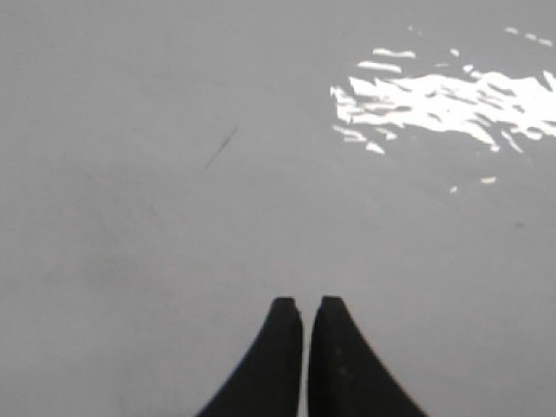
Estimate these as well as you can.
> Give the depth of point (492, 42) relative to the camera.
20.2 cm
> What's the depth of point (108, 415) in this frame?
18.3 cm
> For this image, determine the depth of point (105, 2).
20.8 cm
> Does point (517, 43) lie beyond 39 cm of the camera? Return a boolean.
false
